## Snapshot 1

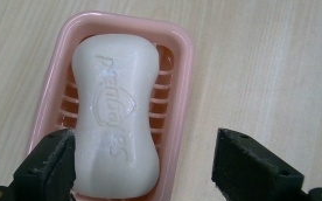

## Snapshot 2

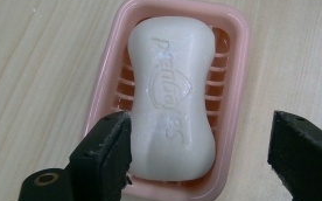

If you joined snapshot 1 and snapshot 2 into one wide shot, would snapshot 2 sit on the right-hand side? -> no
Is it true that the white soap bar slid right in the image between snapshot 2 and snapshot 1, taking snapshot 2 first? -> no
